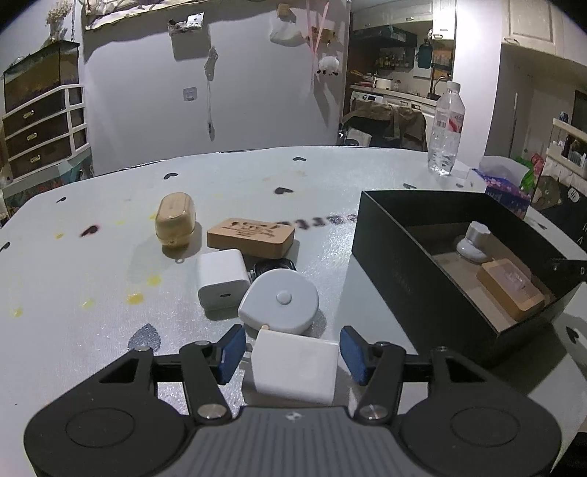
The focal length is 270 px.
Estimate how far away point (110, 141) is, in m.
0.869
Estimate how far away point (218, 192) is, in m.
0.384
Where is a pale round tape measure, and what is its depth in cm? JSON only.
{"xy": [278, 300], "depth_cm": 19.2}
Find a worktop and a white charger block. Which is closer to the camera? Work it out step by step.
Worktop: pixel (109, 278), depth ≈ 22.9 cm
White charger block: pixel (295, 367), depth ≈ 14.2 cm
Comparison: 14.2 < 22.9
Closer: white charger block
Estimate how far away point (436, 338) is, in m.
0.162
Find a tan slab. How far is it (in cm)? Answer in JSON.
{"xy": [511, 289], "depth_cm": 21.3}
